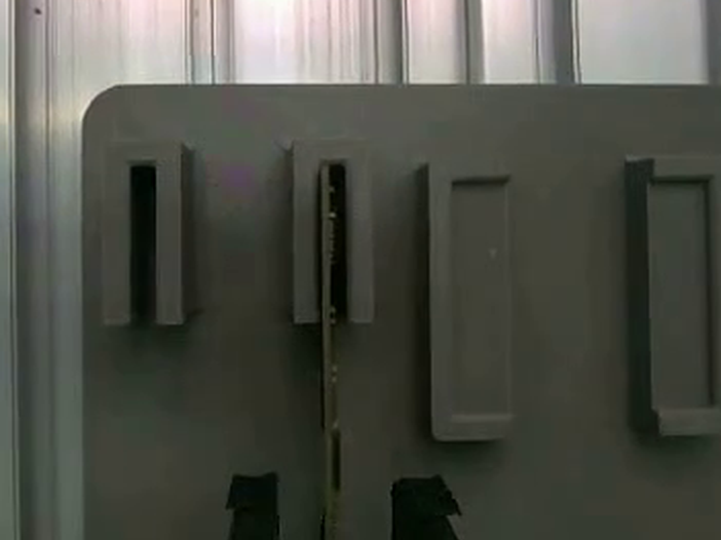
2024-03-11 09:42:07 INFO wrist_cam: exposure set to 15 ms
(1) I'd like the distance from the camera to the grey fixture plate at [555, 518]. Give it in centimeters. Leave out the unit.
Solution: 18.7
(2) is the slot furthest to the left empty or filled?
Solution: it's empty
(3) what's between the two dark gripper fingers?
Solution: a thin board, seen edge-on
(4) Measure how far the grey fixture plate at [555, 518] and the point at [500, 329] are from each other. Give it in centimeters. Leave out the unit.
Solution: 4.6
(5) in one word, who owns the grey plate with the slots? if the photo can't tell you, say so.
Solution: unknown
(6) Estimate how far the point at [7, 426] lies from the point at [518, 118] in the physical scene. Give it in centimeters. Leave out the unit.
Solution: 13.3
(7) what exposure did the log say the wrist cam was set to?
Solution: the log says the exposure was set to 15 ms.
